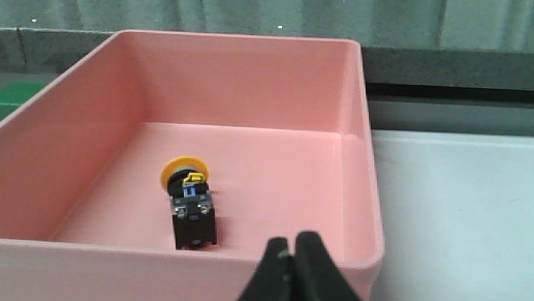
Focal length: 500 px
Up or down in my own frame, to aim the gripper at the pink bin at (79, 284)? down
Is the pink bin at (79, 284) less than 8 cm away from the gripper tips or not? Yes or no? no
